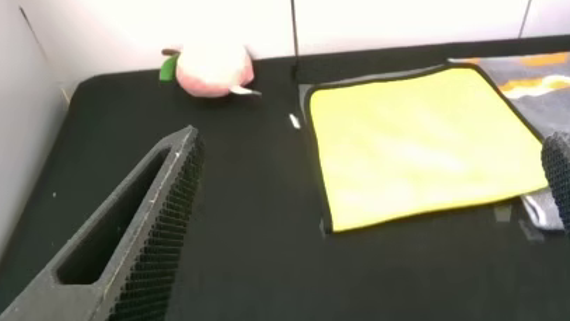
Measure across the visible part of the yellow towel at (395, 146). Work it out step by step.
True size ≈ 28.2 cm
Endpoints: (319, 161), (522, 123)
Apparent size = √((522 - 319)² + (161 - 123)²) = 207 px
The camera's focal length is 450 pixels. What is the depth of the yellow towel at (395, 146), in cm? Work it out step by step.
Depth = focal length × true size / apparent size = 450 × 28.2 / 207 = 61.3 cm
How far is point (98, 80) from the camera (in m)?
0.739
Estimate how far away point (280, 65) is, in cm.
75.7
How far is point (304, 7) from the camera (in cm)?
72.2
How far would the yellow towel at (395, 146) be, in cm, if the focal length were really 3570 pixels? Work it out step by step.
Depth = focal length × true size / apparent size = 3570 × 28.2 / 207 = 486.3 cm
